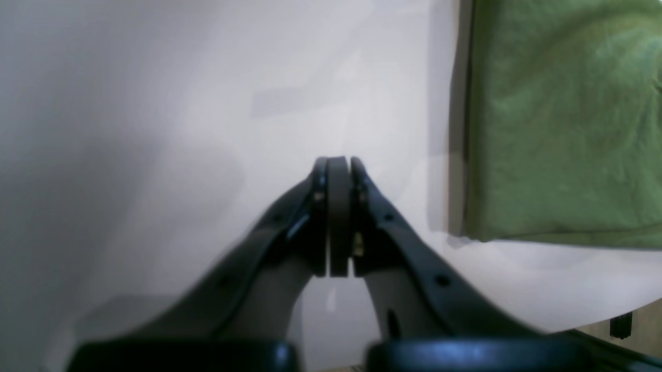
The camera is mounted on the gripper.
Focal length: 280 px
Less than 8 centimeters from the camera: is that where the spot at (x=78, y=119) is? no
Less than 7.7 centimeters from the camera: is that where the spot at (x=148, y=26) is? no
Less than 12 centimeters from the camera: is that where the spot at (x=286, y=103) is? no
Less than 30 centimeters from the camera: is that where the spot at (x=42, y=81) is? yes
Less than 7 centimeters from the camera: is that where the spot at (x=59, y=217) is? no
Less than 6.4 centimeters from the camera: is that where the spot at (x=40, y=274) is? no
